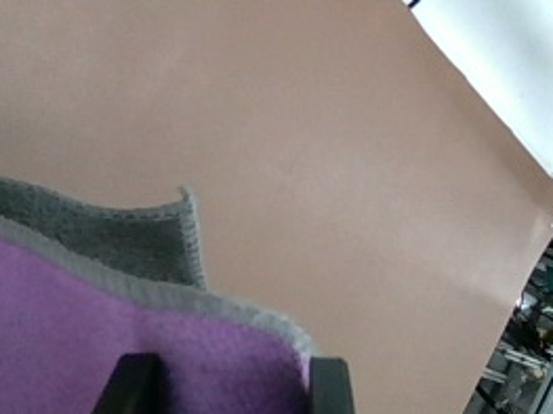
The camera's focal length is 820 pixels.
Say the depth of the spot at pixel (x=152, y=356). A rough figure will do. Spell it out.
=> one hundred fifty-five millimetres
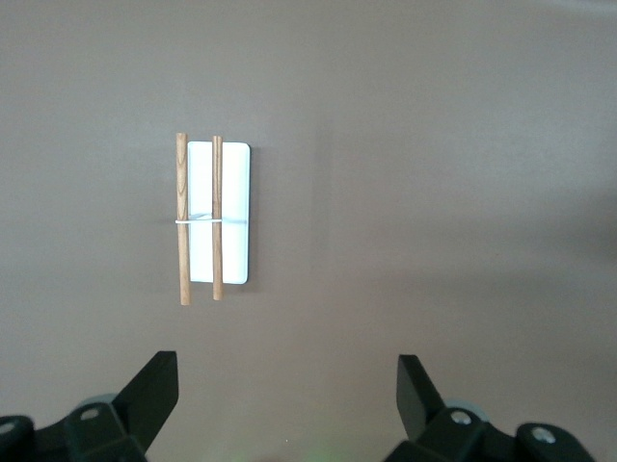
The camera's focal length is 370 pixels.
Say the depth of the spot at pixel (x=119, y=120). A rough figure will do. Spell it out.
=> six hundred twenty-five millimetres
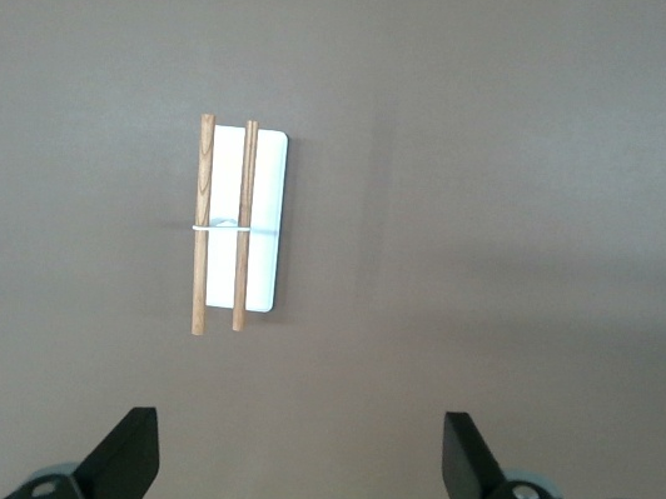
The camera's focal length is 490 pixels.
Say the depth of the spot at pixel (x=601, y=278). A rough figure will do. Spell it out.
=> six hundred thirty-seven millimetres
